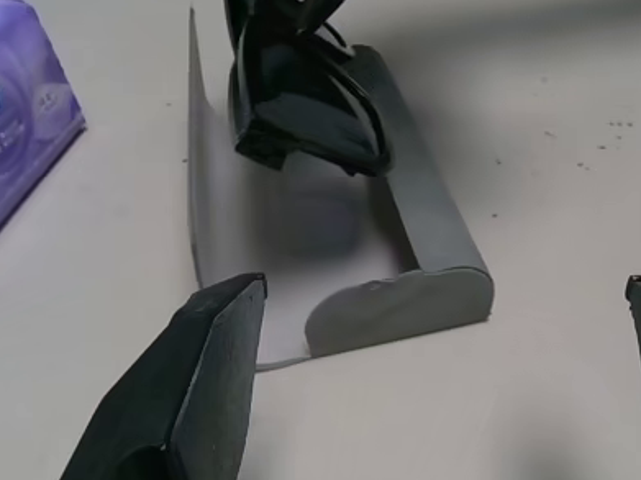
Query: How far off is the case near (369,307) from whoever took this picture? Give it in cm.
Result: 18.9 centimeters.
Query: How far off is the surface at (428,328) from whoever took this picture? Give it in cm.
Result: 19.7 centimeters.
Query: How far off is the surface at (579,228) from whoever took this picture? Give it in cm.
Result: 22.6 centimeters.
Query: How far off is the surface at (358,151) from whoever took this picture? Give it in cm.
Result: 18.9 centimeters.
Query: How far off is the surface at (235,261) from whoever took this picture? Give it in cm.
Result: 23.8 centimeters.
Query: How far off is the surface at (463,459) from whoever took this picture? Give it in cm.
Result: 16.5 centimeters.
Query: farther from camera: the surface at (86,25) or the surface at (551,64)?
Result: The surface at (86,25).
